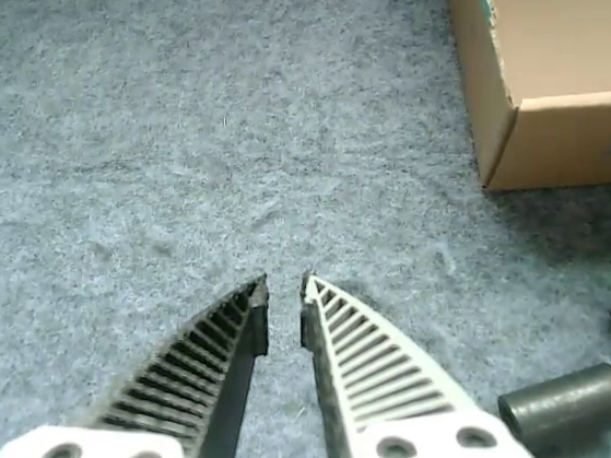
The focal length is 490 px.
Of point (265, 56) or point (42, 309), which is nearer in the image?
point (42, 309)

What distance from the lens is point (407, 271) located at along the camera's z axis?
0.182 metres

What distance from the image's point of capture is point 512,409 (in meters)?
0.146

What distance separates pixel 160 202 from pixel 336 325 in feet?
0.424

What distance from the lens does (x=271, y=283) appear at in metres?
0.188

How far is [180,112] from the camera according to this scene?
229 millimetres

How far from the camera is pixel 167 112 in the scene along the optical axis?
9.07 inches

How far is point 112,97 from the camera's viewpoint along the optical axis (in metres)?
0.239

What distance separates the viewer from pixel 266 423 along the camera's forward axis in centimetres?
16.9

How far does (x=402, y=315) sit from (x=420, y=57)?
4.62 inches

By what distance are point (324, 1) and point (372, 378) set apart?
0.208m

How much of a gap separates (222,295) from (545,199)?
12.6cm

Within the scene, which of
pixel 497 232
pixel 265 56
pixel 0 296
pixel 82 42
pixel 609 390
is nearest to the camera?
pixel 609 390

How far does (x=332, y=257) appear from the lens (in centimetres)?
18.9

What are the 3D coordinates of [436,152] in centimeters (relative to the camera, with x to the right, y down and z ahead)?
(5.3, -3.1, 20.0)

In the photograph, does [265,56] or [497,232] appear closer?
[497,232]

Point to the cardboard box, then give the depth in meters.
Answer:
(557, 75), 0.204 meters

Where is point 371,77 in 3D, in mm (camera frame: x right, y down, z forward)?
(29, -68, 220)
